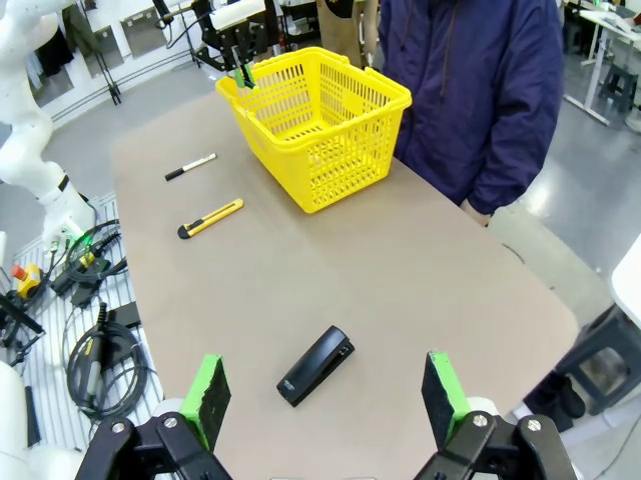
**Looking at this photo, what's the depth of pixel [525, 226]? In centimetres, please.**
171.8

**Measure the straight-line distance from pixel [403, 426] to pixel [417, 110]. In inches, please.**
25.2

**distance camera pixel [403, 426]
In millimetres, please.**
421

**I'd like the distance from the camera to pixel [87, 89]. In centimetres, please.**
322.4

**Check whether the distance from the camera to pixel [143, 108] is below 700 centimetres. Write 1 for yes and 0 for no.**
1

